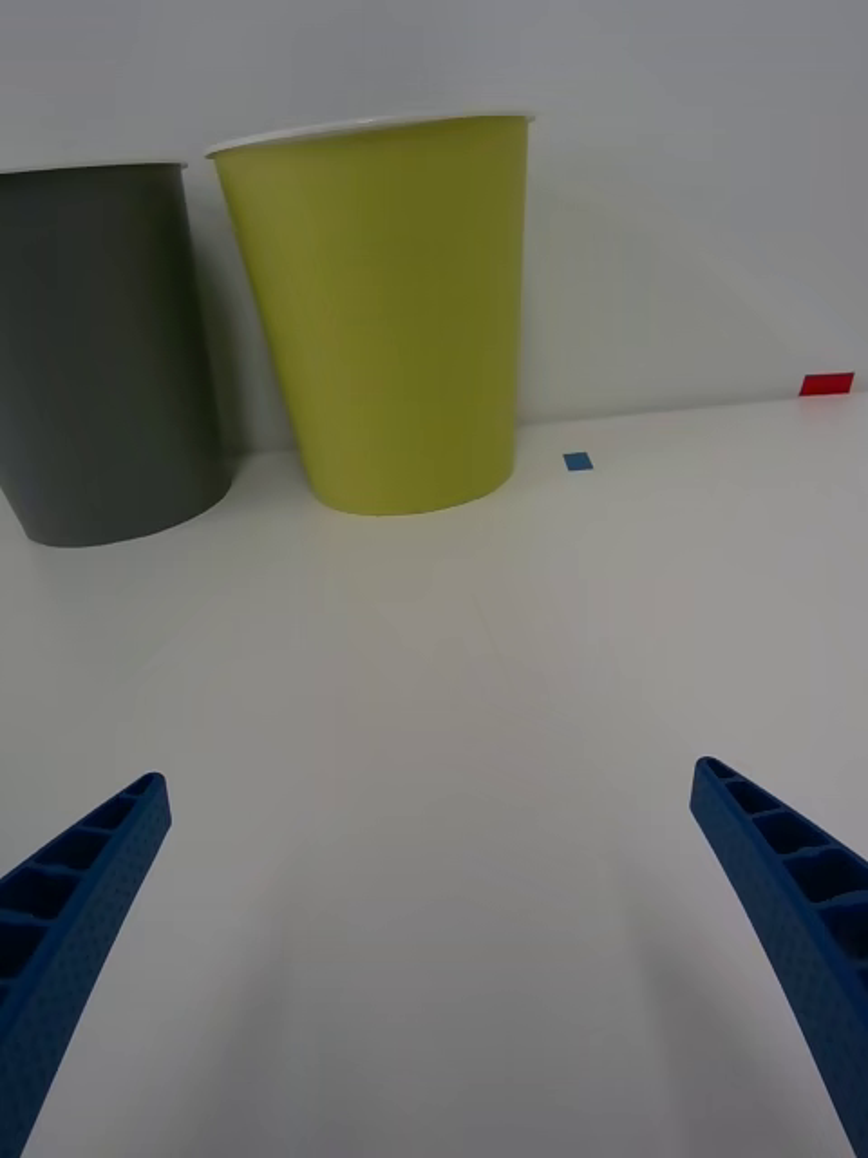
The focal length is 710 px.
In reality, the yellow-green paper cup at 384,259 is 17.0 cm wide.
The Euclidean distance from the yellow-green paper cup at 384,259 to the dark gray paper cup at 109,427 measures 21.3 cm.
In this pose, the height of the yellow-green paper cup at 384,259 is 22.5 cm.
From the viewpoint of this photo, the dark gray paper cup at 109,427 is 46.6 cm away.
